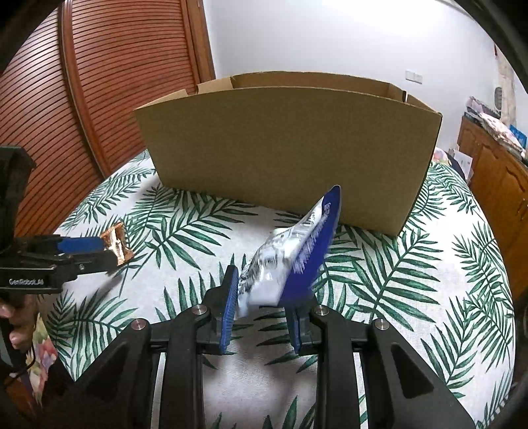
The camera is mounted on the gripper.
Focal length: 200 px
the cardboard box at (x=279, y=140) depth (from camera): 152 mm
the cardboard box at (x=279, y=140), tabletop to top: 122 mm
